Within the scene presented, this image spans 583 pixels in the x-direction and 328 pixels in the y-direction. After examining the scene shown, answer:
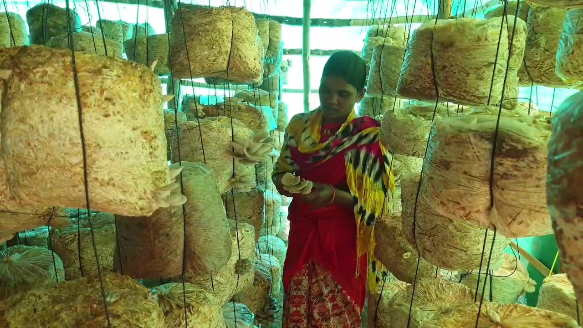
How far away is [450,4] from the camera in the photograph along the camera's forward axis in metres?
1.70

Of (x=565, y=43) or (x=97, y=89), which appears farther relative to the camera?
(x=565, y=43)

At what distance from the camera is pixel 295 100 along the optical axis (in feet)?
16.1

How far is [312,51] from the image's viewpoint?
4.20 meters

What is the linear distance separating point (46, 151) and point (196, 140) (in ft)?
1.97

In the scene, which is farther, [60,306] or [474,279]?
[474,279]

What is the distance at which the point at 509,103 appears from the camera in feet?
3.31

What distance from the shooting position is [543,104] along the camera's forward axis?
7.51 ft

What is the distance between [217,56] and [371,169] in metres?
0.71

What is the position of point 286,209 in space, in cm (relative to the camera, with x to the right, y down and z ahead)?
(-6, 52, 456)

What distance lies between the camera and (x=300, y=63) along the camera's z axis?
453cm

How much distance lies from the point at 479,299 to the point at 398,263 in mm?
260

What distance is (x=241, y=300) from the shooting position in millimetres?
1697

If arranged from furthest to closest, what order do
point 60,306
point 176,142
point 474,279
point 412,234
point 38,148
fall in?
point 474,279
point 176,142
point 412,234
point 60,306
point 38,148

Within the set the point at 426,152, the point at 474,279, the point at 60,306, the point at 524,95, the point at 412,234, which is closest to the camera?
the point at 60,306

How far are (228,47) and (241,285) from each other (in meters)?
0.76

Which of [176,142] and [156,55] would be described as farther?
[156,55]

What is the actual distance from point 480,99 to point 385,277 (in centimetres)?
80

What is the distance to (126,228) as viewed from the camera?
0.85m

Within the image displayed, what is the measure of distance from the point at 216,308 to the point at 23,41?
1.36 m

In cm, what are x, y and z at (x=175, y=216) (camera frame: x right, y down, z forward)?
(-24, 11, 82)

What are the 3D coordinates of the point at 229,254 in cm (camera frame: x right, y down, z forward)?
(-15, 22, 96)

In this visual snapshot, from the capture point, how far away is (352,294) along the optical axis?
4.89 feet
